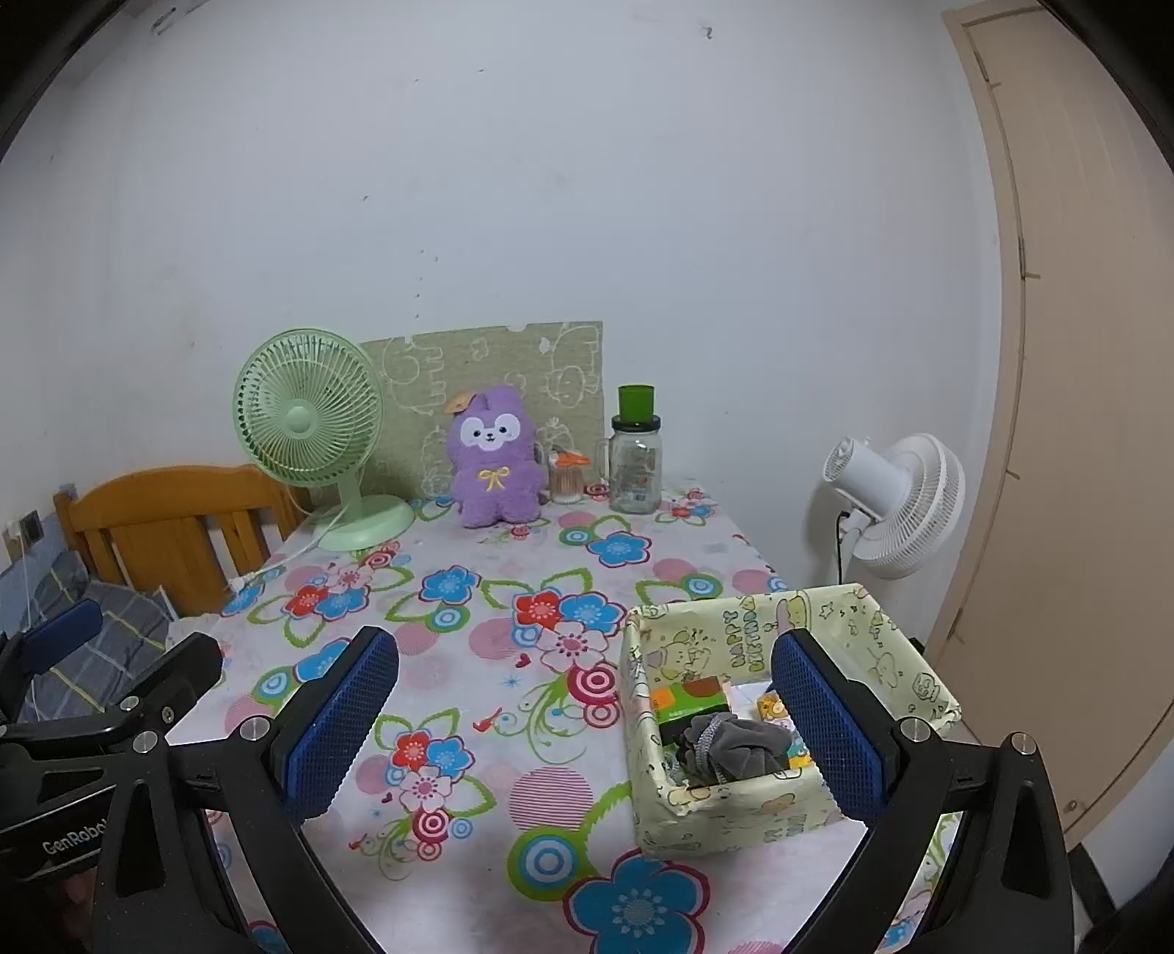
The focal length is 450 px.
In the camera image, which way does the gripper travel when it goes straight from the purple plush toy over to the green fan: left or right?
left

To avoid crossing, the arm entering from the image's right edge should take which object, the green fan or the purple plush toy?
the purple plush toy

